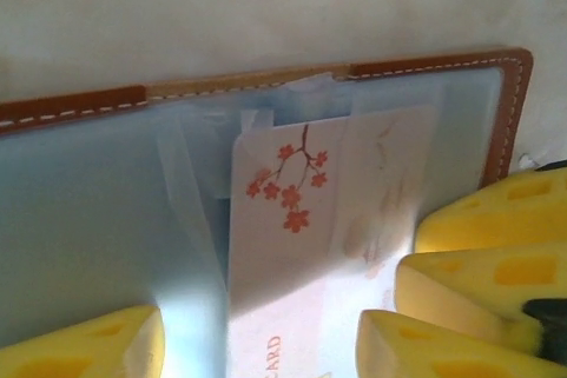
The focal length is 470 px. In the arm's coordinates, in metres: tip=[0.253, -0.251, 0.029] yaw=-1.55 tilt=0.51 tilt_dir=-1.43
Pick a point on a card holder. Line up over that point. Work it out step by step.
Card holder: at (43, 216)
Where the gripper would land: (234, 297)
Offset right in the image ≈ -0.034 m
Offset up in the image ≈ 0.028 m
Image right, in the arm's axes = (cos(yaw), sin(yaw)) = (cos(-1.55), sin(-1.55)) = (0.021, -1.000)
Image up, in the arm's axes = (-sin(yaw), cos(yaw)) = (1.000, 0.021)
Move = offset right * image right + offset up * image up = -0.034 * (0.021, -1.000) + 0.028 * (1.000, 0.021) = (0.027, 0.035) m
New position = tip + move = (0.253, -0.251) + (0.027, 0.035) = (0.280, -0.216) m
Distance to move = sqrt(0.027^2 + 0.035^2) = 0.044 m
Lined up already (within 0.02 m)? 0.044 >= 0.02, so no
